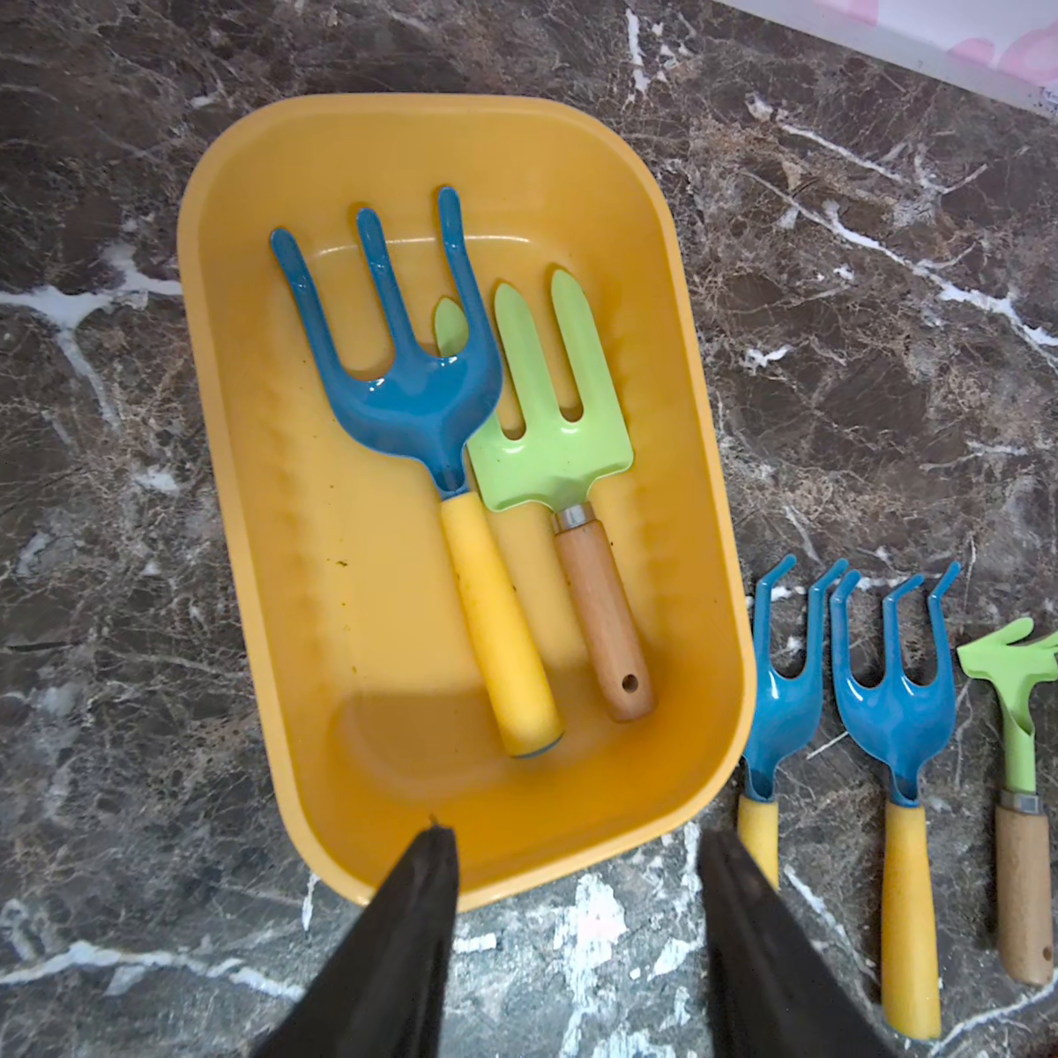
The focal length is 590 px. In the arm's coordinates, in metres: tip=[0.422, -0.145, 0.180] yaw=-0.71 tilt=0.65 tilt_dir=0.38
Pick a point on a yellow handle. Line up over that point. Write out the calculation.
Yellow handle: at (501, 622)
Spot straight below the gripper: (451, 695)
Error right in the image ~ 0.016 m
Error up in the image ~ 0.029 m
Image right, in the arm's axes = (cos(yaw), sin(yaw)) = (cos(-0.71), sin(-0.71)) = (0.758, -0.652)
Image up, in the arm's axes = (-sin(yaw), cos(yaw)) = (0.652, 0.758)
Move = error right * image right + error up * image up = 0.016 * (0.758, -0.652) + 0.029 * (0.652, 0.758) = (0.031, 0.012) m
Target = tip + move = (0.422, -0.145) + (0.031, 0.012) = (0.453, -0.133) m
Length of the move = sqrt(0.031**2 + 0.012**2) = 0.033 m
Lined up to begin with (within 0.02 m)? 0.033 >= 0.02, so no
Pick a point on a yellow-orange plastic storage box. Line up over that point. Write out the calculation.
Yellow-orange plastic storage box: at (334, 586)
Spot straight below the gripper: (451, 695)
Error right in the image ~ -0.046 m
Error up in the image ~ 0.042 m
Image right, in the arm's axes = (cos(yaw), sin(yaw)) = (cos(-0.71), sin(-0.71)) = (0.758, -0.652)
Image up, in the arm's axes = (-sin(yaw), cos(yaw)) = (0.652, 0.758)
Move = error right * image right + error up * image up = -0.046 * (0.758, -0.652) + 0.042 * (0.652, 0.758) = (-0.007, 0.062) m
Target = tip + move = (0.422, -0.145) + (-0.007, 0.062) = (0.415, -0.083) m
Length of the move = sqrt((-0.007)**2 + 0.062**2) = 0.062 m
Lined up to begin with (within 0.02 m)? 0.062 >= 0.02, so no
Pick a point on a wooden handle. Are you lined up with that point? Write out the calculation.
Wooden handle: at (603, 609)
Spot straight below the gripper: (451, 695)
Error right in the image ~ 0.059 m
Error up in the image ~ 0.032 m
Image right, in the arm's axes = (cos(yaw), sin(yaw)) = (cos(-0.71), sin(-0.71)) = (0.758, -0.652)
Image up, in the arm's axes = (-sin(yaw), cos(yaw)) = (0.652, 0.758)
Move = error right * image right + error up * image up = 0.059 * (0.758, -0.652) + 0.032 * (0.652, 0.758) = (0.066, -0.014) m
Target = tip + move = (0.422, -0.145) + (0.066, -0.014) = (0.488, -0.159) m
Length of the move = sqrt(0.066**2 + (-0.014)**2) = 0.067 m
Lined up (within 0.02 m)? 0.067 >= 0.02, so no
